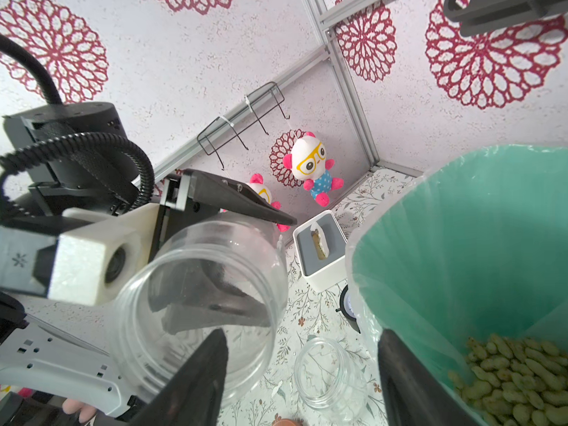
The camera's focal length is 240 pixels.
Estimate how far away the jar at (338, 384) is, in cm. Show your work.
Physical span ~ 14.5 cm
Opposite edges: (297, 357), (365, 402)
Span in the image = sqrt((365 - 297)**2 + (402 - 357)**2) = 82 px
Distance = focal length * physical span / span in the image = 240 * 14.5 / 82 = 42.4 cm
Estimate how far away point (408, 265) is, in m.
0.271
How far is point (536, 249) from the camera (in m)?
0.251
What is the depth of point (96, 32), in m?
0.485
